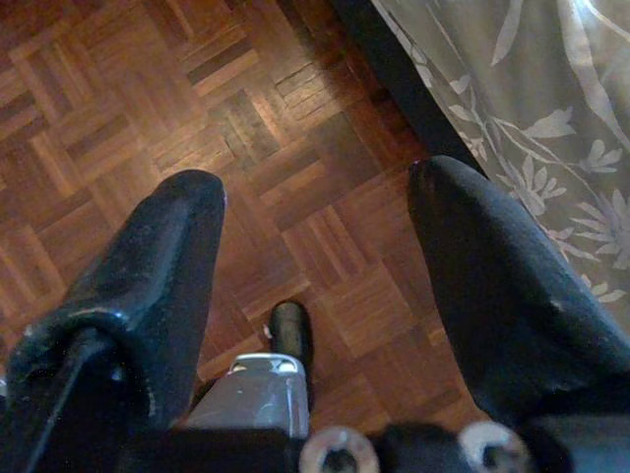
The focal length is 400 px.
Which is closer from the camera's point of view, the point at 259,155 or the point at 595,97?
the point at 595,97

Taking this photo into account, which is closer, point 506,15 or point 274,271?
point 506,15

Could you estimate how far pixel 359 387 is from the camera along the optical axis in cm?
67.6

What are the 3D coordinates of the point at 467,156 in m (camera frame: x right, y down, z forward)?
(0.188, -0.092, 0.474)

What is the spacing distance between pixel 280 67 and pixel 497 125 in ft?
1.380

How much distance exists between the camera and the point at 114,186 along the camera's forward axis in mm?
694

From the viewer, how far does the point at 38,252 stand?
2.307 feet

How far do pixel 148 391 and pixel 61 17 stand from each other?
2.814 feet

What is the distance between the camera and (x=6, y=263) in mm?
707

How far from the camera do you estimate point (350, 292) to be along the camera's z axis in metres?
0.678

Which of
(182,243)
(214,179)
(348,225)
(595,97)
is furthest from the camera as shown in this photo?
(348,225)

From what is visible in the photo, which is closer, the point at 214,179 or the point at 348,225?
the point at 214,179

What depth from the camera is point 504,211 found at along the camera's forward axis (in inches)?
2.67

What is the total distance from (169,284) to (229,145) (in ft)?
2.160

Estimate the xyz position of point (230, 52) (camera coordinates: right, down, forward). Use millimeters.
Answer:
(-142, -313, 686)

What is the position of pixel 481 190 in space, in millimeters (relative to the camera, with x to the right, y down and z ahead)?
(32, -8, 73)

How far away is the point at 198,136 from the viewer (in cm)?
68.8

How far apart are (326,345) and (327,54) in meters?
0.501

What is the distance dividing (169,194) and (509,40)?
0.322m

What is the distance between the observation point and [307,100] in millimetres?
682

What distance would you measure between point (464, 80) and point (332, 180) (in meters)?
0.324

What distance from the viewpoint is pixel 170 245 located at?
6.4 centimetres

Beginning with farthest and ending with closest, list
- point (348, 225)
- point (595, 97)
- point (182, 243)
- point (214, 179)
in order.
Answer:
1. point (348, 225)
2. point (595, 97)
3. point (214, 179)
4. point (182, 243)
